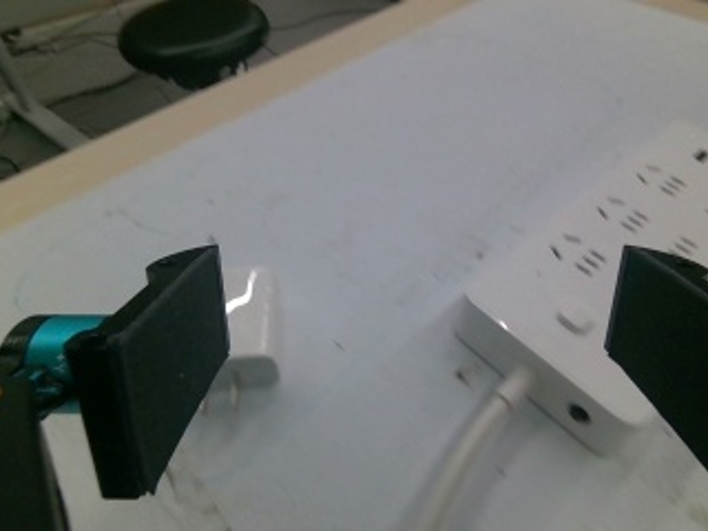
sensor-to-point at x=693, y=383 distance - 8 cm
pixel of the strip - x=527, y=302
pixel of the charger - x=253, y=326
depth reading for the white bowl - no white bowl in this image
